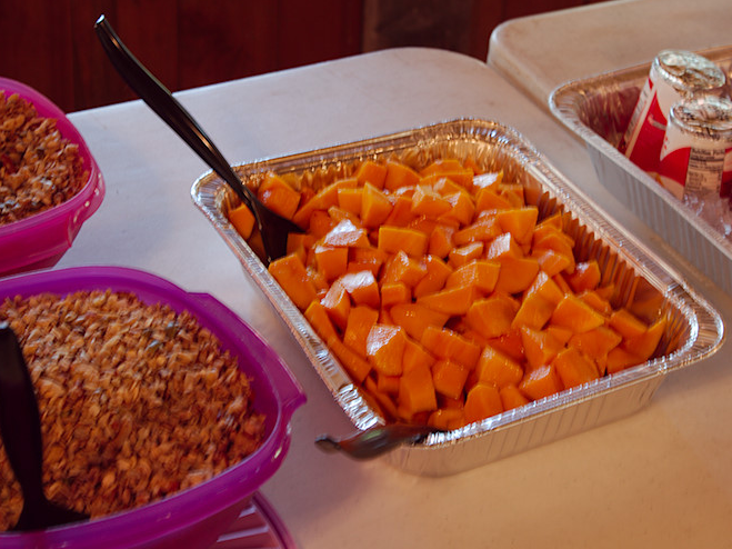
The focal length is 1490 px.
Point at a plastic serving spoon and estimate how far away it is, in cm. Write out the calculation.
Location: (193, 136)
Edges: (96, 22), (284, 253)
Size in the image = √((284 − 96)² + (253 − 22)²) = 298 px
True size ≈ 23.2 cm
Distance = focal length × true size ÷ size in the image = 1490 × 23.2 ÷ 298 = 116.0 cm
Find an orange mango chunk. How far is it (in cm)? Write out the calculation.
Location: (450, 346)
Edges: (422, 333), (477, 358)
Size in the image = √((477 − 422)² + (358 − 333)²) = 60 px
True size ≈ 4.3 cm
Distance = focal length × true size ÷ size in the image = 1490 × 4.3 ÷ 60 = 106.8 cm
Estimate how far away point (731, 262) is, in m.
1.163
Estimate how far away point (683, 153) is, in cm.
122.1
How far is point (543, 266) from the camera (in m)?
1.148
